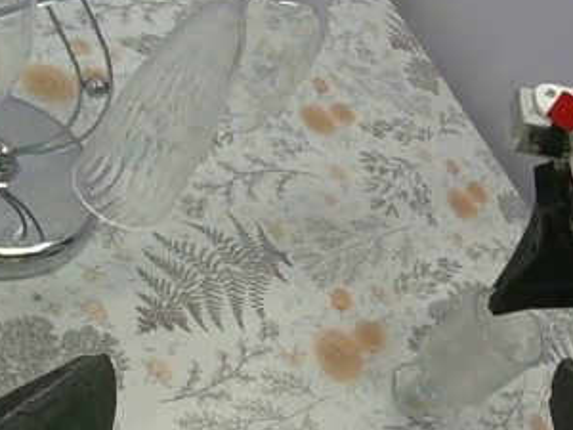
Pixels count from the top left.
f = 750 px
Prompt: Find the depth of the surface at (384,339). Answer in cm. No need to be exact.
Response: 63 cm

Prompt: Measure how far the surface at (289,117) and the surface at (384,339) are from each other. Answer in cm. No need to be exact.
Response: 24 cm

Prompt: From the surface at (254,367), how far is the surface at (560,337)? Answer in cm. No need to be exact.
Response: 37 cm

